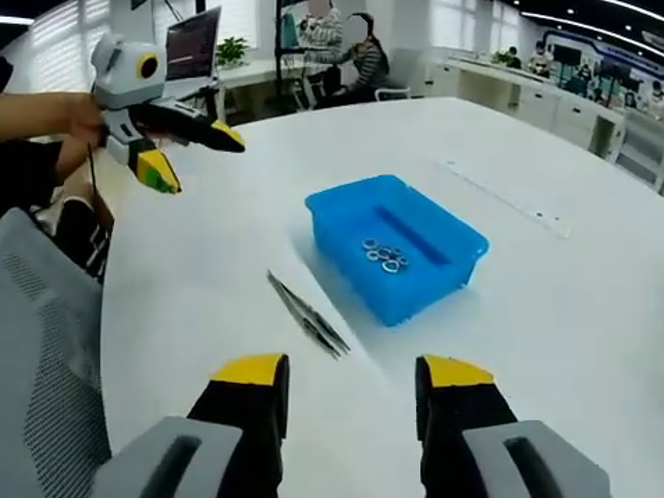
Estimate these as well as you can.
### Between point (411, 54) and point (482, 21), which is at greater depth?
Point (482, 21)

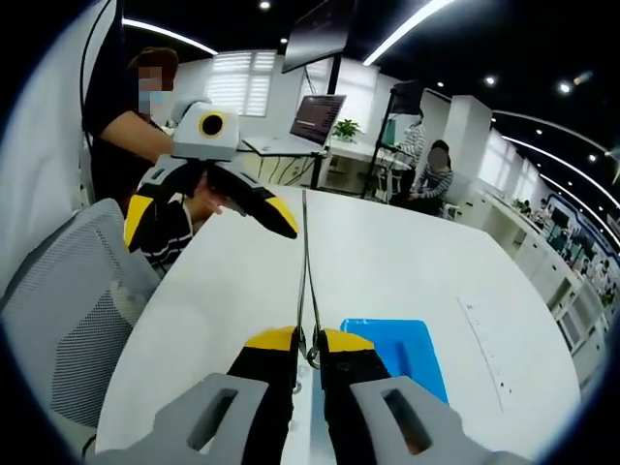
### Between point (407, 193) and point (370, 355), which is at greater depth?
Point (407, 193)

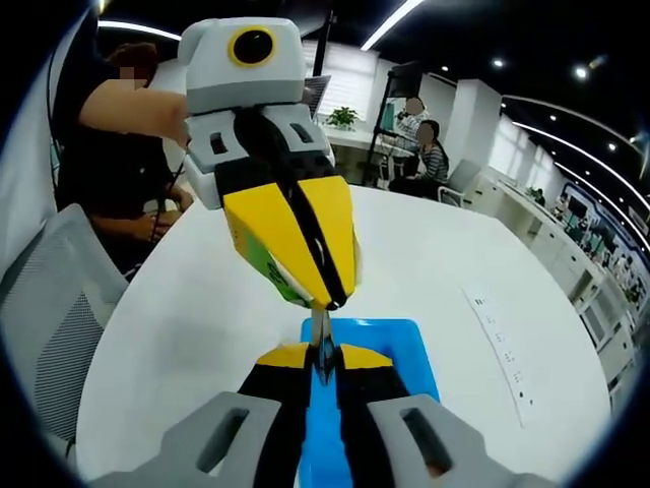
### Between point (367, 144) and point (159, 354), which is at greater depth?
Point (367, 144)

